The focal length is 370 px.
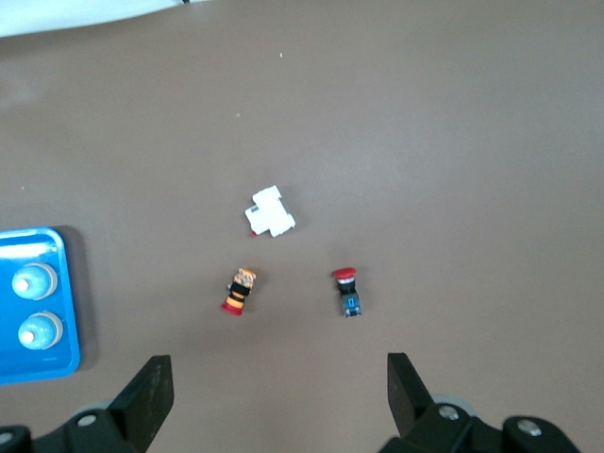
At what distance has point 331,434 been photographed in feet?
2.187

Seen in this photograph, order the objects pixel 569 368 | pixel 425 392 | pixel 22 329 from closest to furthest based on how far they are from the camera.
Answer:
pixel 425 392 → pixel 22 329 → pixel 569 368

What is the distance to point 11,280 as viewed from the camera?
0.649 meters

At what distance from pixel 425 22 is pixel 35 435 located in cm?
102.3

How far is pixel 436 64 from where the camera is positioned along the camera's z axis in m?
0.630

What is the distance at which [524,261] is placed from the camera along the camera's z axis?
2.120 feet

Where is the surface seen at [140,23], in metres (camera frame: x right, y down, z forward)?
(-0.286, -0.357, 0.631)

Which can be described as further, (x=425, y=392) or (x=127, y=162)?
(x=127, y=162)

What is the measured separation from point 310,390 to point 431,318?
25.4cm

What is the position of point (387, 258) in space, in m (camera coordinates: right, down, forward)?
(0.147, 0.053, 0.648)

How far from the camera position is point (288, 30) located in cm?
62.9

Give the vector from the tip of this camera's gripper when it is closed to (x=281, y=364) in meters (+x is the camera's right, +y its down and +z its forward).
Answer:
(-0.030, 0.188, 0.496)

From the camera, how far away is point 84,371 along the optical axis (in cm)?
66.3

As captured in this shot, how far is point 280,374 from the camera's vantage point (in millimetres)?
661

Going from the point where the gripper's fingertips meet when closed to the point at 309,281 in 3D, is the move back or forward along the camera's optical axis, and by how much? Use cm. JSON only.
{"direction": "forward", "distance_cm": 48.7}

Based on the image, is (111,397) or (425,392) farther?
(111,397)

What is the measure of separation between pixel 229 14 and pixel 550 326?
79.3cm

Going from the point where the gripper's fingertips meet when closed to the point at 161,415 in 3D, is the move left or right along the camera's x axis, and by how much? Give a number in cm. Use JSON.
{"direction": "left", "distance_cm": 4.3}

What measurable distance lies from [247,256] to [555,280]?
0.551m

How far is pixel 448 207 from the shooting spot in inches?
25.29

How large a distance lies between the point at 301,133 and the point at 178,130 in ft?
0.707

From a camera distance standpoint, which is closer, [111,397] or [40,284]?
[40,284]

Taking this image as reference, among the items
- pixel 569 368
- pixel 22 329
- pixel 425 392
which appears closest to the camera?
pixel 425 392

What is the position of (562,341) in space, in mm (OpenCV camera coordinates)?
(467, 204, 653)

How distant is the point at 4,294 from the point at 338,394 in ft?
2.064

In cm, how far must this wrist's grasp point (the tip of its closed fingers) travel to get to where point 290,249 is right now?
48.5

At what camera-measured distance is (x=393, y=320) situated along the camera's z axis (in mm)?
654
